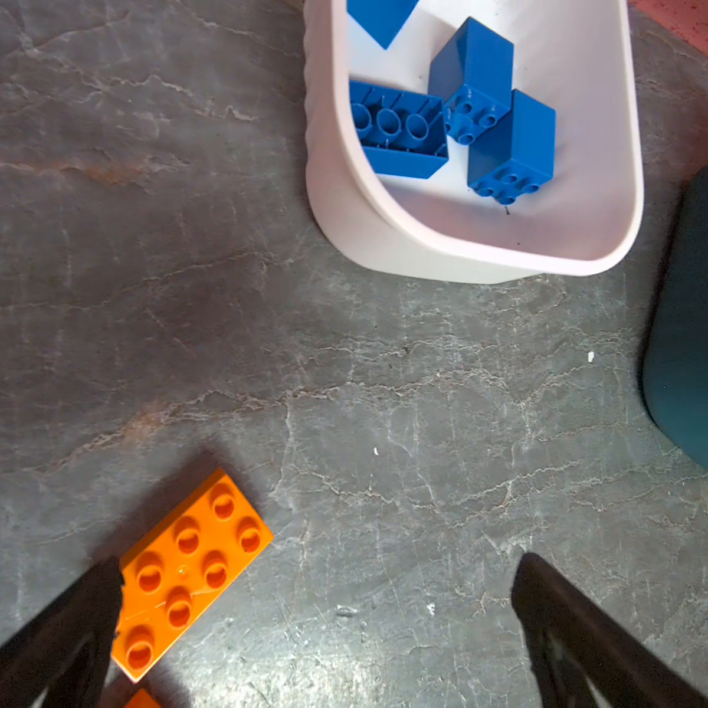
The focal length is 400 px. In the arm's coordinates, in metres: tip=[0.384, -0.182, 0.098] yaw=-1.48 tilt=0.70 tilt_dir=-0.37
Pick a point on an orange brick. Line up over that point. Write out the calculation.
Orange brick: at (191, 570)
Where the gripper would land: (252, 516)
Offset right in the picture ≈ -0.022 m
Offset up in the picture ≈ -0.016 m
Picture right, in the arm's axes = (cos(yaw), sin(yaw)) = (cos(-1.48), sin(-1.48)) = (0.091, -0.996)
Picture up, in the arm's axes = (-sin(yaw), cos(yaw)) = (0.996, 0.091)
Move = offset right * picture right + offset up * picture up = -0.022 * (0.091, -0.996) + (-0.016) * (0.996, 0.091) = (-0.018, 0.020) m
New position = tip + move = (0.384, -0.182) + (-0.018, 0.020) = (0.366, -0.162) m
Distance to move = sqrt((-0.018)^2 + 0.020^2) = 0.027 m
Lined up already (within 0.02 m)? 0.027 >= 0.02, so no
